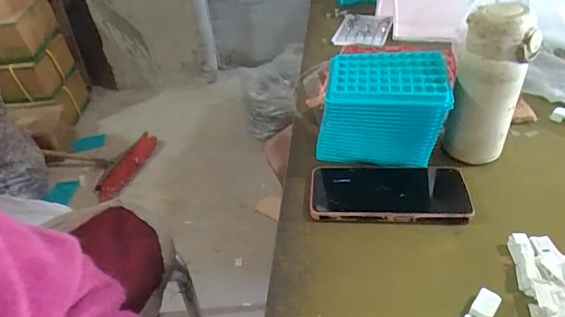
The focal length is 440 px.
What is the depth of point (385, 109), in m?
0.46
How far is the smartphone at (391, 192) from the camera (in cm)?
47.6
